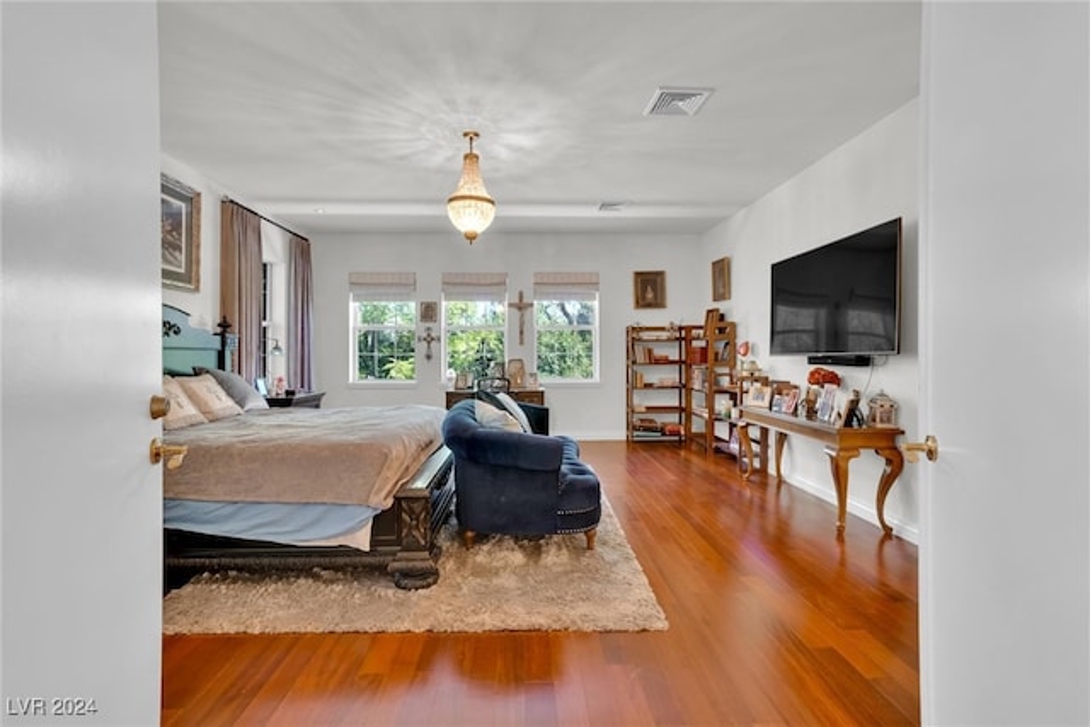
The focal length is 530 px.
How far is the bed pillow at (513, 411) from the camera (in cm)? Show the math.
Edges: (500, 392), (533, 433)
Physical size ~ 38.4 cm
Size in pixels = sqrt((533 - 500)**2 + (433 - 392)**2) = 53 px
Depth = focal length * physical size / size in pixels = 530 * 38.4 / 53 = 384.0 cm
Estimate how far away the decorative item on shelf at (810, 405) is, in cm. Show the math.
Edges: (814, 385), (807, 420)
Physical size ~ 26.6 cm
Size in pixels = sqrt((814 - 807)**2 + (420 - 385)**2) = 36 px
Depth = focal length * physical size / size in pixels = 530 * 26.6 / 36 = 391.6 cm
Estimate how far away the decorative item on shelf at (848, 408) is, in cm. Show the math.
Edges: (852, 389), (852, 427)
Physical size ~ 24.7 cm
Size in pixels = 427 - 389 = 38 px
Depth = focal length * physical size / size in pixels = 530 * 24.7 / 38 = 344.5 cm
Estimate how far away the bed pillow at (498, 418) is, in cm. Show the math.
Edges: (473, 409), (523, 430)
Physical size ~ 32.3 cm
Size in pixels = sqrt((523 - 473)**2 + (430 - 409)**2) = 54 px
Depth = focal length * physical size / size in pixels = 530 * 32.3 / 54 = 317.0 cm
